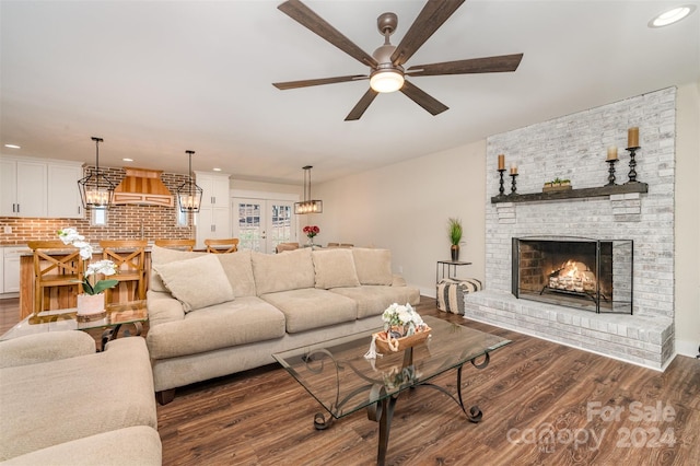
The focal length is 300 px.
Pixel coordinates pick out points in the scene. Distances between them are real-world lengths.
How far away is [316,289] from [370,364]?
1707 mm

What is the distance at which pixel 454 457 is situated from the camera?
5.29 feet

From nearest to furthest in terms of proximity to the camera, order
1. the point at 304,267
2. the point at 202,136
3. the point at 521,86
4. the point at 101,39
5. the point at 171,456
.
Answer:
the point at 171,456 < the point at 101,39 < the point at 521,86 < the point at 304,267 < the point at 202,136

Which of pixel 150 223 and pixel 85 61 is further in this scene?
pixel 150 223

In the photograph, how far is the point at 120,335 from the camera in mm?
3053

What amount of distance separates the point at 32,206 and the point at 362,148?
5808 mm

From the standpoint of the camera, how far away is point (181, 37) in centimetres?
209

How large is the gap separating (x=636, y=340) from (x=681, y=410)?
814 millimetres

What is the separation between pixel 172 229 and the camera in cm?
674

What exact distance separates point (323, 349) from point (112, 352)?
3.85ft

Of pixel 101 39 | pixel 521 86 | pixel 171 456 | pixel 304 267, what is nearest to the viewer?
pixel 171 456

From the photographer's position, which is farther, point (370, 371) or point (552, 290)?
point (552, 290)

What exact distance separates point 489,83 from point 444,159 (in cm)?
232

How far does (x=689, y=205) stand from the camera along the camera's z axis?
112 inches

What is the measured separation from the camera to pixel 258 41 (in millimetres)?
2131

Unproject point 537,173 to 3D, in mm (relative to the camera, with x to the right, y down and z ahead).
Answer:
(2400, -763, 3900)

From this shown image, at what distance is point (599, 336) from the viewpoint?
2945 mm

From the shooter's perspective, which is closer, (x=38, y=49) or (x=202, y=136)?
(x=38, y=49)

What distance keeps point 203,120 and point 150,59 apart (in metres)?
1.30

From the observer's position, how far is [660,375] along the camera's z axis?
8.19ft

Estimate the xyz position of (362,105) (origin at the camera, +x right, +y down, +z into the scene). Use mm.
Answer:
(98, -996, 2383)

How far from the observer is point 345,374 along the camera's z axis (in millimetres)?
1688

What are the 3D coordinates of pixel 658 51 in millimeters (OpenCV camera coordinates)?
(2324, -1362, 2293)
